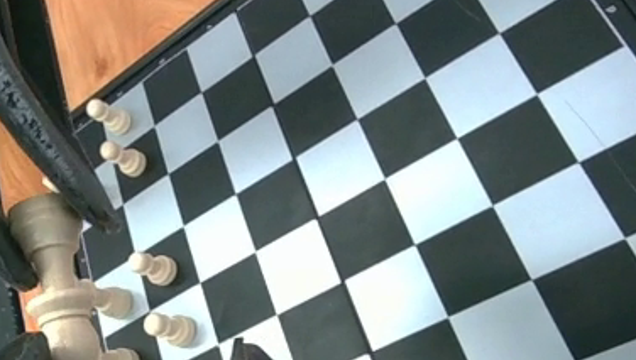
The range from the camera to the spot at pixel <460, 212> is 0.329 m.
Looking through the camera, the spot at pixel <618, 136> is about 0.313 m away.
The spot at pixel <239, 105> appears at a camera distance of 0.404 m.
The spot at pixel <366, 203> and the spot at pixel <442, 156> sit about 0.039 m from each other.
From the camera's viewpoint, the farther of the spot at pixel <134, 127> and the spot at pixel <212, 303> is the spot at pixel <134, 127>.
The range from the camera to the spot at pixel <442, 156> is 0.342 m.
